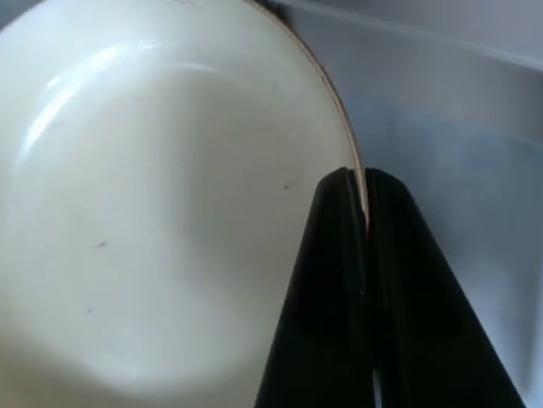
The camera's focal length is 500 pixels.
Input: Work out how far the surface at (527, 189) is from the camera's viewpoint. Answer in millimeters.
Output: 717
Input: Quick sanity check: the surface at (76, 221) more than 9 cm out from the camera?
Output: yes
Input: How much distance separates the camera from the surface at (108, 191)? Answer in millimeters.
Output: 181
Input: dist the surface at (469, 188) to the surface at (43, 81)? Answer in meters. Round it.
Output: 0.69
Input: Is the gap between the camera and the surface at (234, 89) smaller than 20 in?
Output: yes
